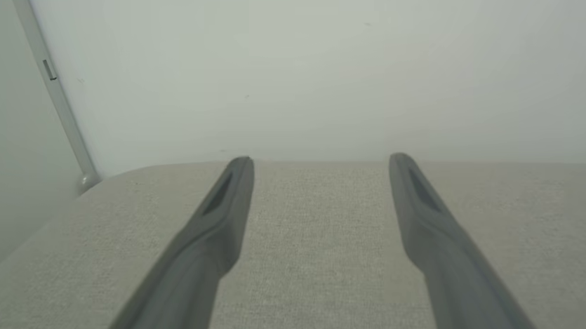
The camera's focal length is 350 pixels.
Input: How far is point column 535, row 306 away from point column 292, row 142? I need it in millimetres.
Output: about 473 millimeters
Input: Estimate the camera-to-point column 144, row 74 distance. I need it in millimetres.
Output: about 634 millimeters
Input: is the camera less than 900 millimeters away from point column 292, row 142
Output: yes
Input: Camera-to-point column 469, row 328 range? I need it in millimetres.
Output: about 57 millimeters
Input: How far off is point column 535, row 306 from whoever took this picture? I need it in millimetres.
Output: about 237 millimeters
